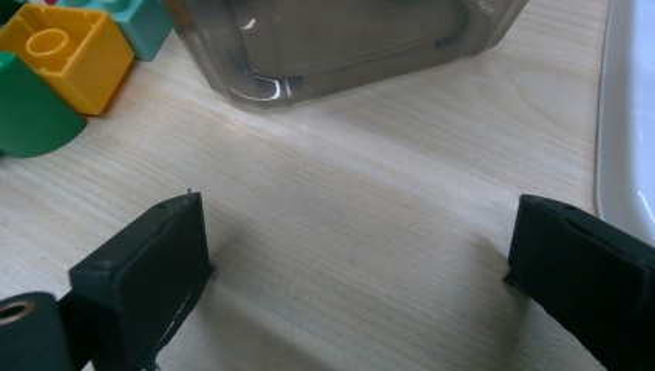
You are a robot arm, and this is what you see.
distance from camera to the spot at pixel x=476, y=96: 12.7 cm
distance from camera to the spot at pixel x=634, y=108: 11.3 cm
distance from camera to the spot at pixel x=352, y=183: 11.0 cm
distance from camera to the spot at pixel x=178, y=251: 6.9 cm
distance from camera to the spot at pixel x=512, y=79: 13.1 cm
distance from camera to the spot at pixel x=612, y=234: 6.4 cm
